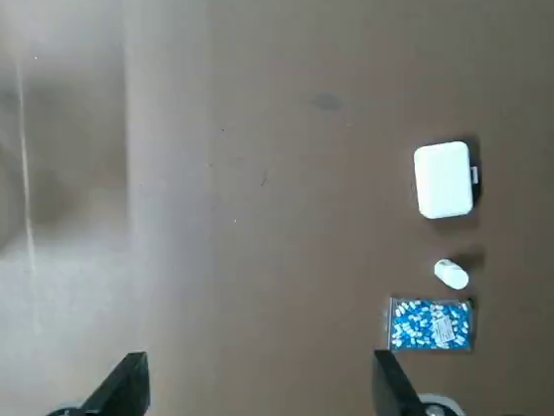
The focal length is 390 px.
Pixel column 481, row 73 sits 56.7 cm from the camera.
Pixel column 419, row 205 sits 58.6 cm from the camera.
The distance from pixel column 481, row 73 to pixel column 85, row 392 is 82.1 cm.
The z-distance from the camera to pixel column 85, row 392 is 65.2 cm.
The camera sees pixel column 282, row 40 at a depth of 57.2 cm.
The picture puts pixel column 21, row 121 at a depth of 60.1 cm.
Pixel column 282, row 40 and pixel column 419, row 205 are 32.1 cm apart.
